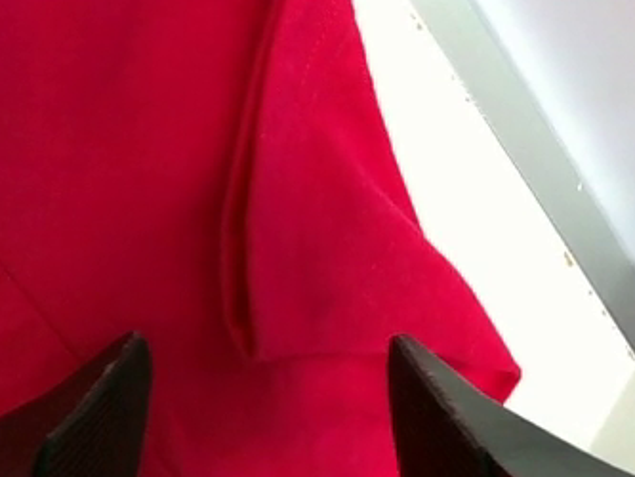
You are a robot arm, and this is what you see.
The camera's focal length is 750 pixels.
What distance is there between the surface at (210, 304) and the surface at (309, 195) in cm? Roughly is fine. Just the number. 3
What distance is there between the surface at (592, 54) and the surface at (168, 29) in cm? Roughly is fine. Just the number. 12
What distance is there between the surface at (445, 399) and the surface at (557, 90) in cm? Roughly is fine. Just the number. 15
